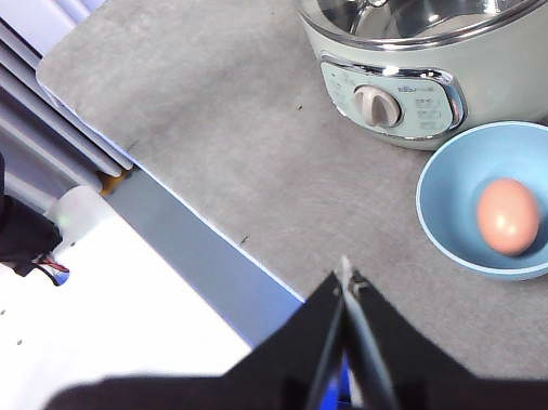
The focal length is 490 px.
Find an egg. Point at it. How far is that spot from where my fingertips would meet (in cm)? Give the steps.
Where the fingertips would meet: pixel (346, 281), depth ≈ 13.4 cm
Egg: pixel (508, 216), depth ≈ 34.1 cm
Ahead = object depth − fingertip depth = 34.1 − 13.4 = 20.7 cm
Right of the fingertips ≈ 11.3 cm
Down from the fingertips ≈ -0.6 cm
Total distance = √(ahead² + right² + down²) = √(20.7² + 11.3² + (-0.6)²) = 23.6 cm
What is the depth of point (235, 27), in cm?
63.0
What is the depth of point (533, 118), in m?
0.39
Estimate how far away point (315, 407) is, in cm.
8.3
